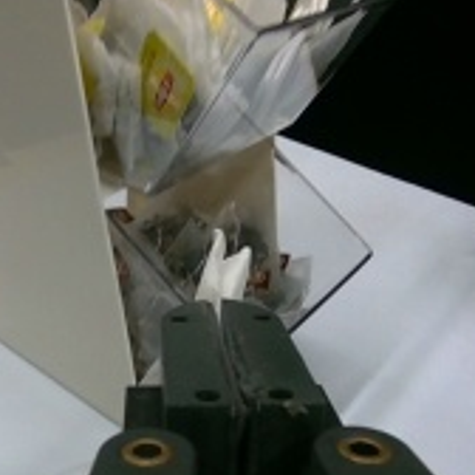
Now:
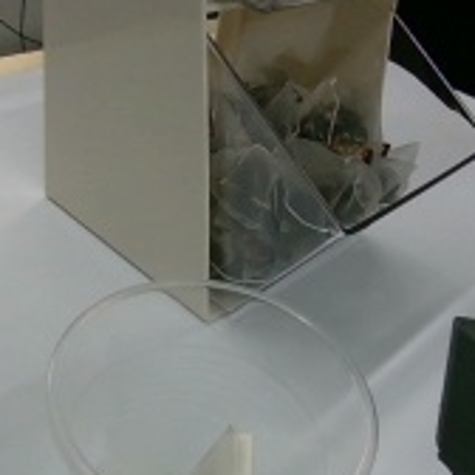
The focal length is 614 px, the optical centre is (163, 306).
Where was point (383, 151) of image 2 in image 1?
[282, 264]
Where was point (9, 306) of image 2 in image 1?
out of view
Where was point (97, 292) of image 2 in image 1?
[43, 425]
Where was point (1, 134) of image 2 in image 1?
out of view
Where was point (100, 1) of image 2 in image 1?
[15, 182]
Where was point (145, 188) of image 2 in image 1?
[75, 330]
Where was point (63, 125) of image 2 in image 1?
out of view
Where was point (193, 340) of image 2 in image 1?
out of view
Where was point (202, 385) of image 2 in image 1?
out of view
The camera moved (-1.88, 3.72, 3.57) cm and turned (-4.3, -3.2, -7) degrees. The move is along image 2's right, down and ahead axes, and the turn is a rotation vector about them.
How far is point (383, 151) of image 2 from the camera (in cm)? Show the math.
In image 1: (282, 264)
Lens distortion: small
Corrected for the turn = (282, 264) rotated by (4.3, 3.2, 7) degrees = (326, 234)
Disparity in y = 234 - 151 = 83 px
Pixels from centre = 234 - 306 = -72 px
Depth = (focal length * move down - pixels from centre * move ahead) / disparity = (614 * 3.72 - (-72) * 3.57) / 83 = (2284.08 - (-257.04)) / 83 = 2541.12 / 83 = 30.6 cm
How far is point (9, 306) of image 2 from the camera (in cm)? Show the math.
In image 1: out of view, so can't triangulate
Estimated depth ~ 27.2 cm
